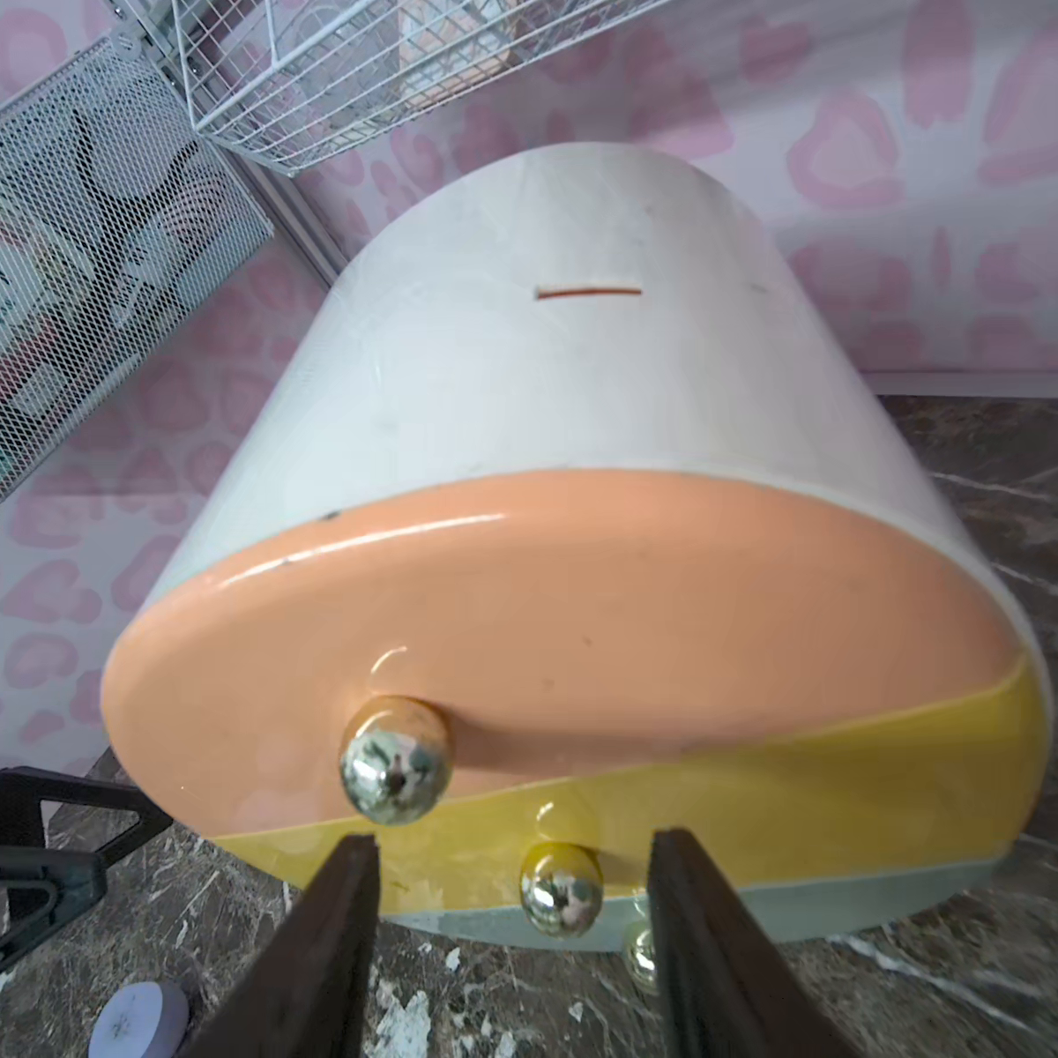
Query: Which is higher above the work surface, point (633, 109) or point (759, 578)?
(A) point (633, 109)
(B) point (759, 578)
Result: B
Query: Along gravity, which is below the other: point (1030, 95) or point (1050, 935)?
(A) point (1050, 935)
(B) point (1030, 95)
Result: A
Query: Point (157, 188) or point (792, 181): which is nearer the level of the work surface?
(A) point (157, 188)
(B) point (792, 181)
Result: B
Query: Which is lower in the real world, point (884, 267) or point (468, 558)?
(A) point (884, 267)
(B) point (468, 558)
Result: A
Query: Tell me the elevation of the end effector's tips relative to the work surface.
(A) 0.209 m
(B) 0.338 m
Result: A
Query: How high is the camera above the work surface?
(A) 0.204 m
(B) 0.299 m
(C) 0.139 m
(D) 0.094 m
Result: B
